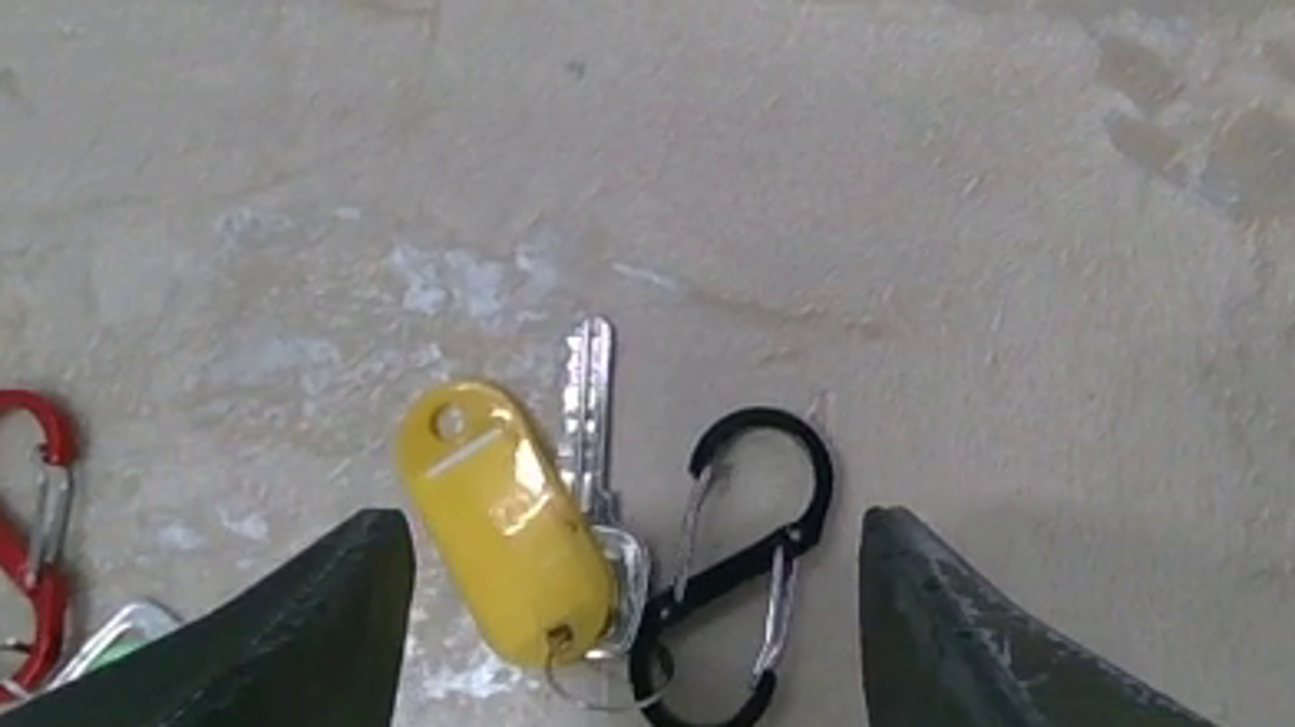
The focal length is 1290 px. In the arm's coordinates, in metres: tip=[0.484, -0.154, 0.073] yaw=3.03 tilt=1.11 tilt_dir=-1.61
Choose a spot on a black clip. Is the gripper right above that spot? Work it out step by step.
Black clip: at (787, 543)
Where the gripper would land: (690, 573)
Offset right in the image ≈ 0.016 m
Offset up in the image ≈ 0.005 m
Image right, in the arm's axes = (cos(yaw), sin(yaw)) = (cos(3.03), sin(3.03)) = (-0.994, 0.111)
Image up, in the arm's axes = (-sin(yaw), cos(yaw)) = (-0.111, -0.994)
Move = offset right * image right + offset up * image up = 0.016 * (-0.994, 0.111) + 0.005 * (-0.111, -0.994) = (-0.016, -0.003) m
Goal = tip + move = (0.484, -0.154) + (-0.016, -0.003) = (0.468, -0.157) m
Distance to move = sqrt((-0.016)^2 + (-0.003)^2) = 0.016 m
Lined up (within 0.02 m)? 0.016 < 0.02, so yes
